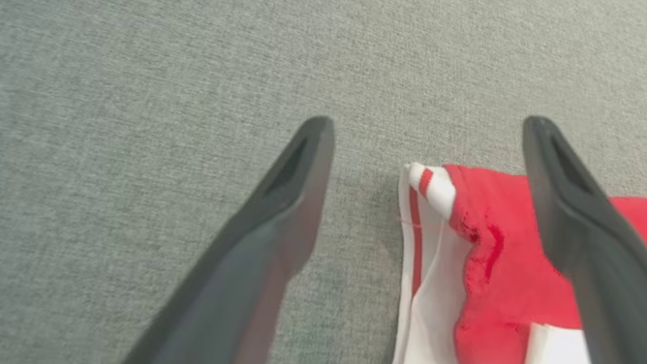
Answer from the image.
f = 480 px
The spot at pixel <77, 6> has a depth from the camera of 19.5 centimetres.
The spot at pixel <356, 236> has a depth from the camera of 19.1 centimetres.
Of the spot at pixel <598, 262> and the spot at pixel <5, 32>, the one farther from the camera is the spot at pixel <5, 32>.
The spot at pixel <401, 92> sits 22.1 centimetres from the camera.
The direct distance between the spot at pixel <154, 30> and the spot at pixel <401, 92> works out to 10.9 centimetres.
